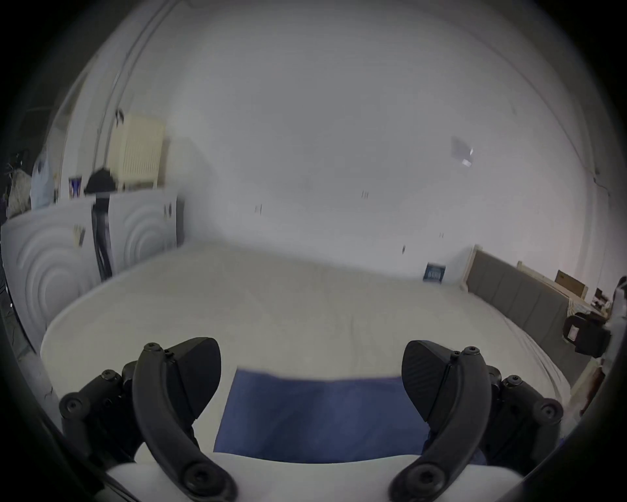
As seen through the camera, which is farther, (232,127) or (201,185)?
(201,185)

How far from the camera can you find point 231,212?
1152 millimetres

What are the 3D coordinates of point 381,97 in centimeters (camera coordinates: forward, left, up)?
(86.7, -43.0, 99.0)

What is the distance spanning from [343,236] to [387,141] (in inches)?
26.40

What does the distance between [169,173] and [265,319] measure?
140.4cm

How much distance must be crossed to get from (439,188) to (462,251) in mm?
520

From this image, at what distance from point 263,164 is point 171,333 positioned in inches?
40.40

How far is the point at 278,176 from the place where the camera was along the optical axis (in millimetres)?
1071

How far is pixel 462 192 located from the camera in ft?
3.279

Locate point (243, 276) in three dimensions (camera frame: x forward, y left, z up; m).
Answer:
(0.776, 0.308, -0.106)

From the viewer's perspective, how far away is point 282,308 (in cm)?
62.1

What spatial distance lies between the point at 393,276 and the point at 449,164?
2.891 ft

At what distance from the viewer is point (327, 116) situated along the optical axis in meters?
0.941

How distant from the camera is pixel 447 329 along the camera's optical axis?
59.8cm

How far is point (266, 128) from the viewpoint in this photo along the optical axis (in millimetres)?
983

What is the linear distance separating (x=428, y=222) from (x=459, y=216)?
284mm

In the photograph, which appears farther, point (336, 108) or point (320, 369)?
point (336, 108)

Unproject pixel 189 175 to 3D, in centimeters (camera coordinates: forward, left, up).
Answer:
(109.3, 90.8, 56.0)

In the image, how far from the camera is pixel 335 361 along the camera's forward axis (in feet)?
1.417

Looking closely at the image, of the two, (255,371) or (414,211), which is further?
(414,211)

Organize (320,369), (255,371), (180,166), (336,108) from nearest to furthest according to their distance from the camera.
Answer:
1. (255,371)
2. (320,369)
3. (336,108)
4. (180,166)

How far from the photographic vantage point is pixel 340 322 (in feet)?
1.969

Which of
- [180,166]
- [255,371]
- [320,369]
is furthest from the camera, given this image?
[180,166]
